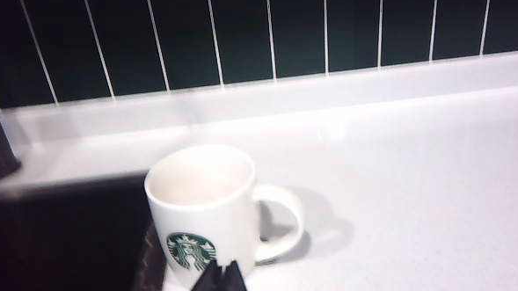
**From the fingertips, how far forward (along the gripper axis) is the mug near (203,214), in millimeters?**
143

**How far to the left or right of where the gripper is pointing is the mug near (203,214), in millimeters? Use signs: + is right.**
-38

